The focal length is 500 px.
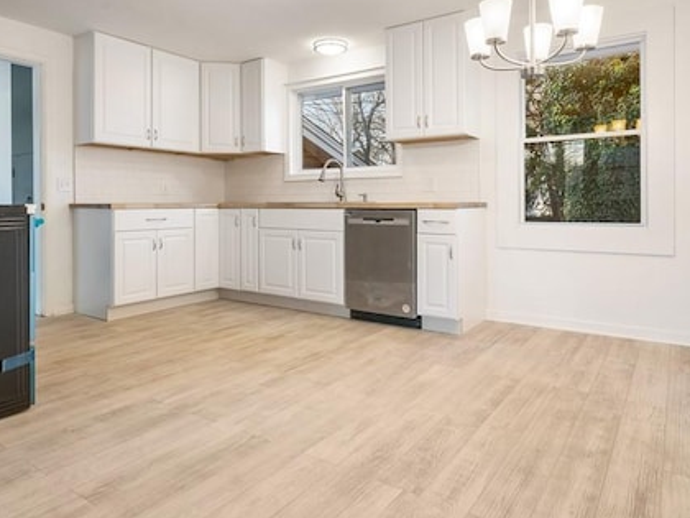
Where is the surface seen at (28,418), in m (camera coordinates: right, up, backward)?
(-1.30, -0.65, -2.10)

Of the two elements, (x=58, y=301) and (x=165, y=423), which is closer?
(x=165, y=423)

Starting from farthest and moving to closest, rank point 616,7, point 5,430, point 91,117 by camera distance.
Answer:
point 91,117, point 616,7, point 5,430

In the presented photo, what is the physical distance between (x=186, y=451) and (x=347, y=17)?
320cm

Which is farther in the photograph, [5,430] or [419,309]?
[419,309]

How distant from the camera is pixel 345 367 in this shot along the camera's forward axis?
281 cm

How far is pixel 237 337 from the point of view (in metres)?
3.44

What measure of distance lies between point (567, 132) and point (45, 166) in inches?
160

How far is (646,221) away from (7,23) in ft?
15.8

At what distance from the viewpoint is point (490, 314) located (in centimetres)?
395

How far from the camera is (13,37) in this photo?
371cm

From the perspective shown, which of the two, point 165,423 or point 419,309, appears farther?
point 419,309

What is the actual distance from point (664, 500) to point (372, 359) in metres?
1.62

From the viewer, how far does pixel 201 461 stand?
5.80ft

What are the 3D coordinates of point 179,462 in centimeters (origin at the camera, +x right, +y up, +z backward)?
(-56, -69, -176)

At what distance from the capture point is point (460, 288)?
11.4 ft

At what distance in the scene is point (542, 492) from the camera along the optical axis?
1.59m

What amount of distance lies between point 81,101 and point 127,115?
36 cm

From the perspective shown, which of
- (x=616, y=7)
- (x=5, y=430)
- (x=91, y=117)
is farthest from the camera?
(x=91, y=117)

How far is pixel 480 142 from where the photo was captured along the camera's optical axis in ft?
12.9

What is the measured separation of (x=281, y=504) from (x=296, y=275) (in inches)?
110

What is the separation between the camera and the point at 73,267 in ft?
13.8

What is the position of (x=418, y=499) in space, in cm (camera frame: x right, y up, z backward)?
(22, -70, -154)
